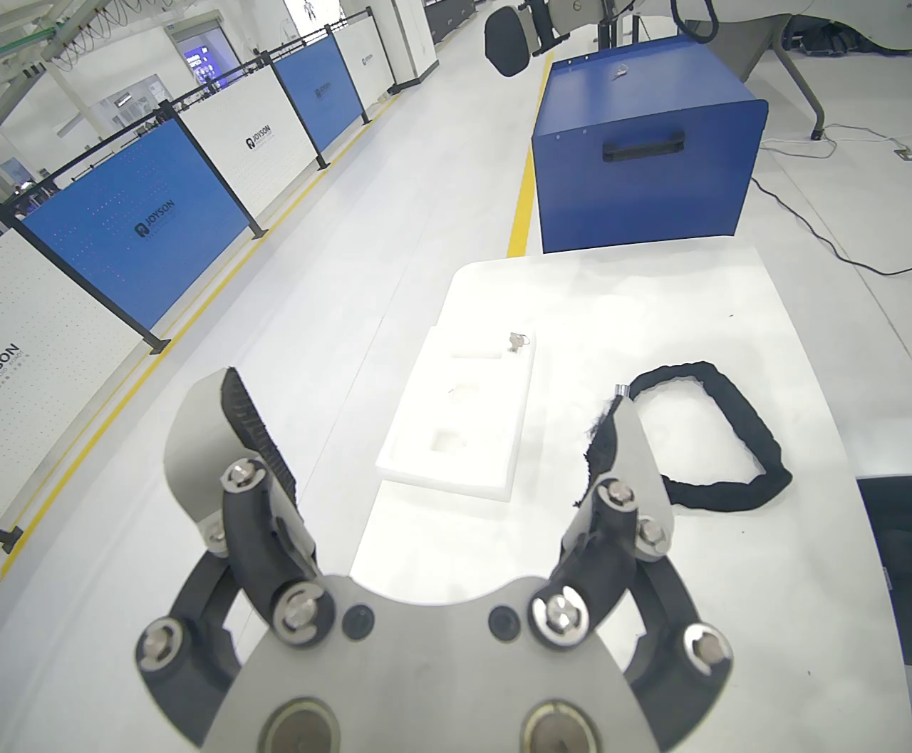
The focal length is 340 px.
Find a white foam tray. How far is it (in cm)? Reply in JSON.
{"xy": [457, 422], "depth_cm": 53.3}
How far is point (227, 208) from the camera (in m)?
2.937
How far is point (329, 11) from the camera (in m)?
4.340
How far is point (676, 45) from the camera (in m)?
0.842
